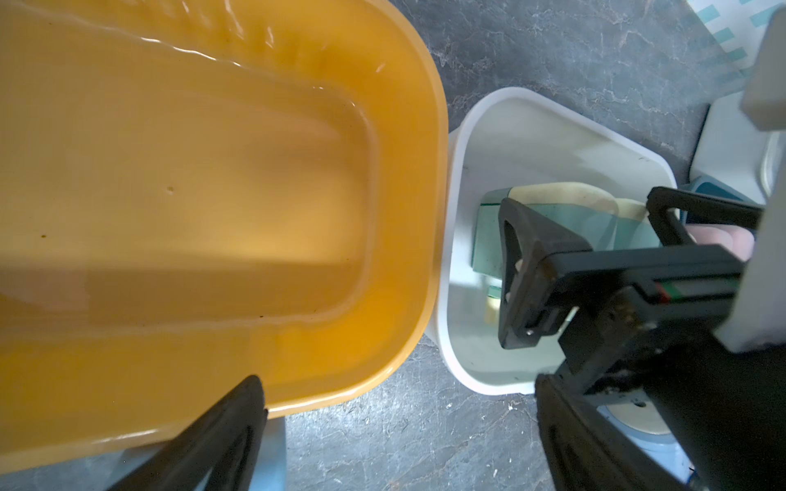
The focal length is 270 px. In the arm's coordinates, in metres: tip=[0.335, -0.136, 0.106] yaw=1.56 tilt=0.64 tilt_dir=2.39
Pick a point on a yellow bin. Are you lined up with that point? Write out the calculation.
Yellow bin: at (225, 140)
Spot straight below the gripper: (349, 338)
Gap right in the picture ≈ -0.058 m
Gap up in the picture ≈ 0.098 m
Picture right, in the arm's axes = (cos(yaw), sin(yaw)) = (cos(1.56), sin(1.56)) = (0.011, 1.000)
Picture up, in the arm's axes = (-sin(yaw), cos(yaw)) = (-1.000, 0.011)
Move = gap right × picture right + gap up × picture up = -0.058 × (0.011, 1.000) + 0.098 × (-1.000, 0.011) = (-0.099, -0.057) m
Target = tip + move = (0.335, -0.136) + (-0.099, -0.057) = (0.236, -0.193) m
Length of the move = √((-0.099)² + (-0.057)²) = 0.114 m
Lined up (within 0.02 m)? 0.114 ≥ 0.02, so no
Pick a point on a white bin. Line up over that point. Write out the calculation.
White bin: at (520, 142)
Spot straight below the gripper: (349, 338)
Gap right in the picture ≈ 0.131 m
Gap up in the picture ≈ 0.114 m
Picture right, in the arm's axes = (cos(yaw), sin(yaw)) = (cos(1.56), sin(1.56)) = (0.011, 1.000)
Picture up, in the arm's axes = (-sin(yaw), cos(yaw)) = (-1.000, 0.011)
Move = gap right × picture right + gap up × picture up = 0.131 × (0.011, 1.000) + 0.114 × (-1.000, 0.011) = (-0.113, 0.132) m
Target = tip + move = (0.335, -0.136) + (-0.113, 0.132) = (0.222, -0.004) m
Length of the move = √((-0.113)² + 0.132²) = 0.174 m
Lined up to begin with (within 0.02 m)? 0.174 ≥ 0.02, so no
